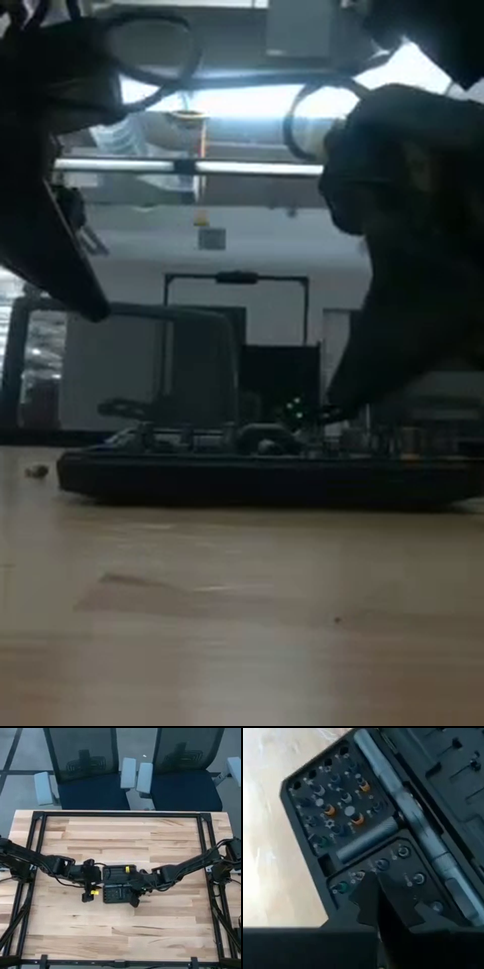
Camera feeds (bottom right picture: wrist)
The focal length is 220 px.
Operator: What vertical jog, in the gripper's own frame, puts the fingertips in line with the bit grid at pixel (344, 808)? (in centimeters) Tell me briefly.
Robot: 2.8cm up relative to the gripper axis.
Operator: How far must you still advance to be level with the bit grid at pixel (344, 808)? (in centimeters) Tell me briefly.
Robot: Approx. 6.2cm.
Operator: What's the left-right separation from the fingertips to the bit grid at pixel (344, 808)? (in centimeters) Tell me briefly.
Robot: Should be 2.0cm to the left.
